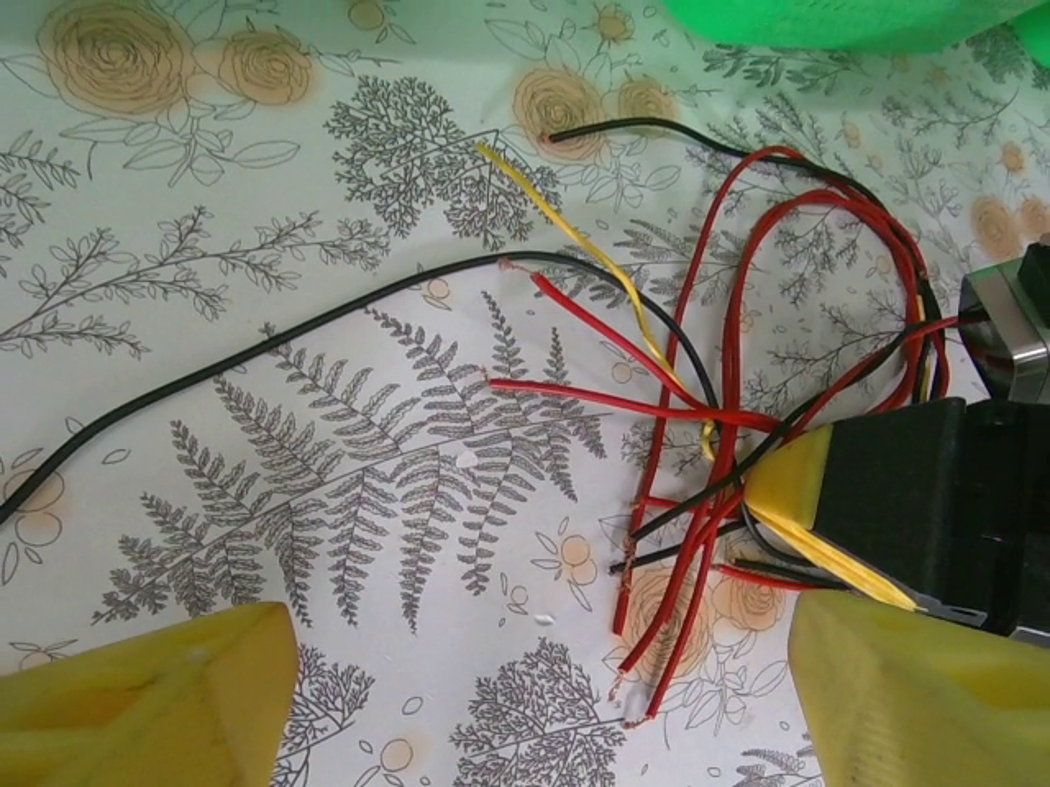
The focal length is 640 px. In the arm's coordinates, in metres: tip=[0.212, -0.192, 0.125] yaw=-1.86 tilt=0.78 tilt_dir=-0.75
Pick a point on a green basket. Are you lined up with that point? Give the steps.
Green basket: at (921, 28)
Where the gripper would land, going straight down: (392, 588)
Offset right in the image ≈ 0.229 m
Offset up in the image ≈ 0.245 m
Image right, in the arm's axes = (cos(yaw), sin(yaw)) = (cos(-1.86), sin(-1.86)) = (-0.285, -0.958)
Image up, in the arm's axes = (-sin(yaw), cos(yaw)) = (0.958, -0.285)
Move = offset right * image right + offset up * image up = 0.229 * (-0.285, -0.958) + 0.245 * (0.958, -0.285) = (0.169, -0.289) m
Target = tip + move = (0.212, -0.192) + (0.169, -0.289) = (0.381, -0.481) m
Length of the move = sqrt(0.169^2 + (-0.289)^2) = 0.335 m
Lined up (within 0.02 m)? 0.335 >= 0.02, so no
